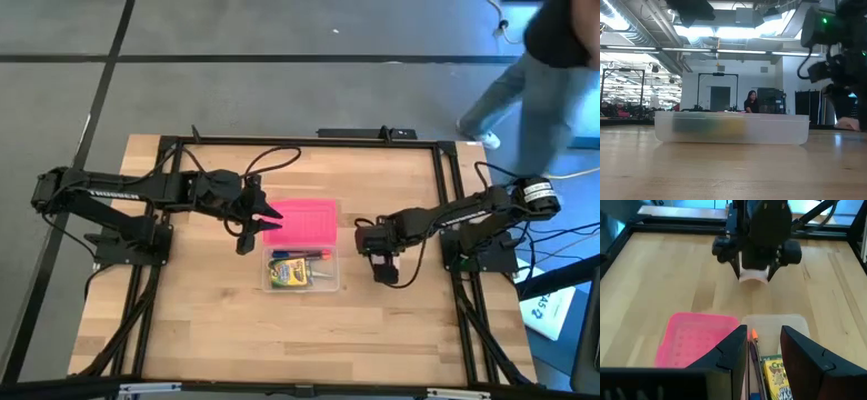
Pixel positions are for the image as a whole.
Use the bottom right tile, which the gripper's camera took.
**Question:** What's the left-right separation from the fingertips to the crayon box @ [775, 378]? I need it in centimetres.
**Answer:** About 3.4 cm right.

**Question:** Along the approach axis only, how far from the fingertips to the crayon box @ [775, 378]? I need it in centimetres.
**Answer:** 13.6 cm or so.

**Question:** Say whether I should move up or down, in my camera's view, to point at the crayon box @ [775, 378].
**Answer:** Down, toward the crayon box @ [775, 378].

